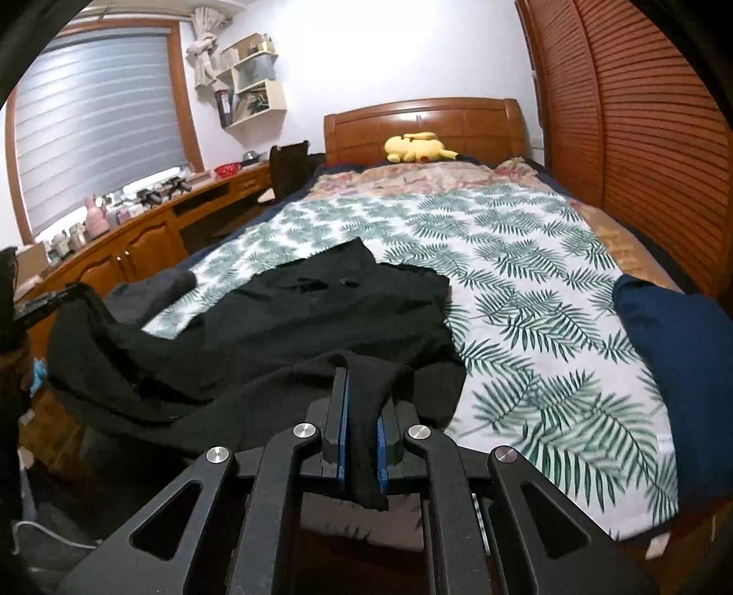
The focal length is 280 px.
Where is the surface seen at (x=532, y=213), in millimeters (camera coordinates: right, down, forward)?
(470, -248, 634)

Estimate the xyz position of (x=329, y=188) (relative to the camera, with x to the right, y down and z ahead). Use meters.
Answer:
(-0.179, -0.692, 1.589)

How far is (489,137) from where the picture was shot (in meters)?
1.509

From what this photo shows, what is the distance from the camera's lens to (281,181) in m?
1.493

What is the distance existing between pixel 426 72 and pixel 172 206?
74.13 inches

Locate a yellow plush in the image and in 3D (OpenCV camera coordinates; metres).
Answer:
(417, 147), at (0.366, -0.992, 1.560)

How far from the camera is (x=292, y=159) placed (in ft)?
5.054

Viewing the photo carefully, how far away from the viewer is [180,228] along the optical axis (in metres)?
1.298

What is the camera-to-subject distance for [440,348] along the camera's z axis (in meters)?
0.306

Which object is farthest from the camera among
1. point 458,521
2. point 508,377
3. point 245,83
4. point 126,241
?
point 245,83

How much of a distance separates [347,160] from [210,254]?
139.2 centimetres

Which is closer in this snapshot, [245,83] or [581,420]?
[581,420]

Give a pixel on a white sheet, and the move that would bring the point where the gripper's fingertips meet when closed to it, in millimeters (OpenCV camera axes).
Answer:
(527, 298), offset (275, -46, 278)

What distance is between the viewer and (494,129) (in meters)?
1.480

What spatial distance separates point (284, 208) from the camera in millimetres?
1291

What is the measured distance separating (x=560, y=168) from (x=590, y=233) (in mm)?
1023

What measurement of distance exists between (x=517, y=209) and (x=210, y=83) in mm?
2284

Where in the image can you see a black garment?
(294, 321)

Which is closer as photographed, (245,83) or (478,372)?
(478,372)

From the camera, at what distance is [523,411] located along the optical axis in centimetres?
23.6
